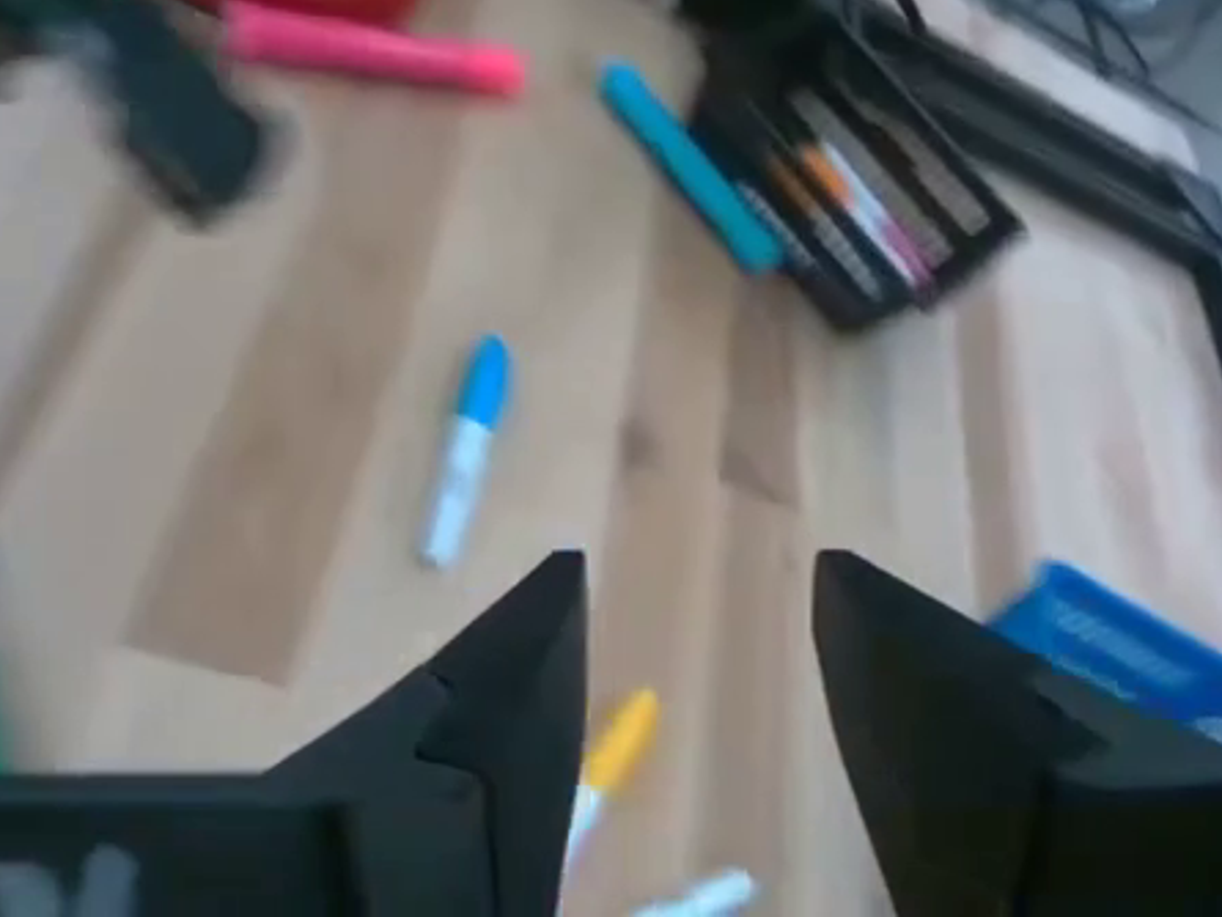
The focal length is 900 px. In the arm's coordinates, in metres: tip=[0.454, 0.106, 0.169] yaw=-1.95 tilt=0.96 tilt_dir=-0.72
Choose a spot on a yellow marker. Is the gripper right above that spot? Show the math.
Yellow marker: at (621, 748)
Where the gripper would land: (376, 780)
Offset right in the picture ~ 0.071 m
Offset up in the picture ~ 0.013 m
Picture right, in the arm's axes = (cos(yaw), sin(yaw)) = (cos(-1.95), sin(-1.95)) = (-0.370, -0.929)
Picture up, in the arm's axes = (-sin(yaw), cos(yaw)) = (0.929, -0.370)
Move = offset right * picture right + offset up * picture up = 0.071 * (-0.370, -0.929) + 0.013 * (0.929, -0.370) = (-0.014, -0.071) m
Goal = tip + move = (0.454, 0.106) + (-0.014, -0.071) = (0.440, 0.035) m
Distance to move = sqrt((-0.014)**2 + (-0.071)**2) = 0.072 m
Lined up (within 0.02 m)? 0.072 >= 0.02, so no
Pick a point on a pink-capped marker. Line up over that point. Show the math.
Pink-capped marker: at (273, 37)
Where the gripper would land: (376, 780)
Offset right in the picture ~ -0.078 m
Offset up in the picture ~ 0.258 m
Picture right, in the arm's axes = (cos(yaw), sin(yaw)) = (cos(-1.95), sin(-1.95)) = (-0.370, -0.929)
Picture up, in the arm's axes = (-sin(yaw), cos(yaw)) = (0.929, -0.370)
Move = offset right * picture right + offset up * picture up = -0.078 * (-0.370, -0.929) + 0.258 * (0.929, -0.370) = (0.269, -0.023) m
Goal = tip + move = (0.454, 0.106) + (0.269, -0.023) = (0.723, 0.083) m
Distance to move = sqrt(0.269**2 + (-0.023)**2) = 0.270 m
Lined up to begin with (within 0.02 m)? 0.270 >= 0.02, so no
